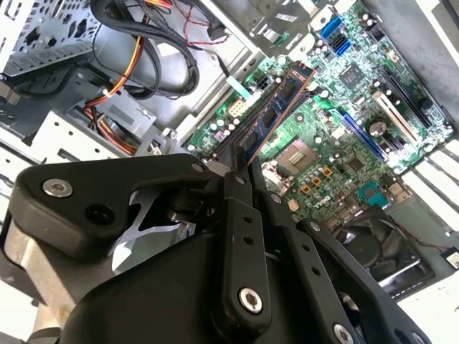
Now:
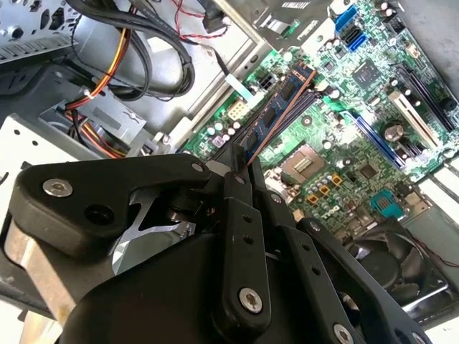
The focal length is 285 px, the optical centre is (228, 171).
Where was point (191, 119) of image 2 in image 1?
[195, 116]
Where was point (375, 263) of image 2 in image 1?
[360, 245]
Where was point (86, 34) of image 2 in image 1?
[103, 40]
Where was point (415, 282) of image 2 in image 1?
[393, 259]
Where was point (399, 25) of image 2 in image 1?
[379, 33]
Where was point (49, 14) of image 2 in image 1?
[76, 25]
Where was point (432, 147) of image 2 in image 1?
[412, 142]
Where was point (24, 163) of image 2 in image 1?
[60, 150]
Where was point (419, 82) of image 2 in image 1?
[398, 84]
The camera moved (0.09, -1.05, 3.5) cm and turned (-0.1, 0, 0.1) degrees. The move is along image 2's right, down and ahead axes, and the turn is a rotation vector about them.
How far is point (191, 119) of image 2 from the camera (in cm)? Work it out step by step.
Same point in image 1: (195, 116)
Lens distortion: small
Corrected for the turn = (195, 116) rotated by (0.1, 0, -0.1) degrees = (195, 116)
Shift in x = 195 - 191 = 4 px, too small to triangulate
Depth by eye ≈ 31.8 cm
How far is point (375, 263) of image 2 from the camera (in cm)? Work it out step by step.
Same point in image 1: (360, 245)
Lens distortion: small
Corrected for the turn = (360, 245) rotated by (0.1, 0, -0.1) degrees = (360, 244)
Shift in y = 244 - 263 = -19 px
Pixels from centre = 244 - 171 = 73 px
Depth = (focal length · move down - pixels from centre · move ahead) / shift = (285 · (-1.05) - 73 · 3.5) / (-19) = (-299.25 - 255.5) / (-19) = -554.75 / (-19) = 29.2 cm
